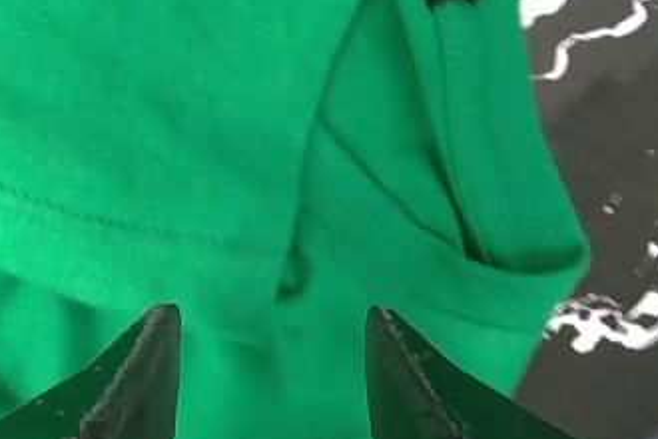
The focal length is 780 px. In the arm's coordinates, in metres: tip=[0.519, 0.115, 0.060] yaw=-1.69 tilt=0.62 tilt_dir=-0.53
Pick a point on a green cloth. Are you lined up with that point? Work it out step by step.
Green cloth: at (38, 34)
Going straight down, the gripper lands at: (238, 274)
Offset right in the picture ≈ -0.038 m
Offset up in the picture ≈ 0.053 m
Picture right, in the arm's axes = (cos(yaw), sin(yaw)) = (cos(-1.69), sin(-1.69)) = (-0.119, -0.993)
Picture up, in the arm's axes = (-sin(yaw), cos(yaw)) = (0.993, -0.119)
Move = offset right · picture right + offset up · picture up = -0.038 · (-0.119, -0.993) + 0.053 · (0.993, -0.119) = (0.057, 0.031) m
New position = tip + move = (0.519, 0.115) + (0.057, 0.031) = (0.576, 0.146) m
Distance to move = √(0.057² + 0.031²) = 0.065 m
Lined up (within 0.02 m)? 0.065 ≥ 0.02, so no
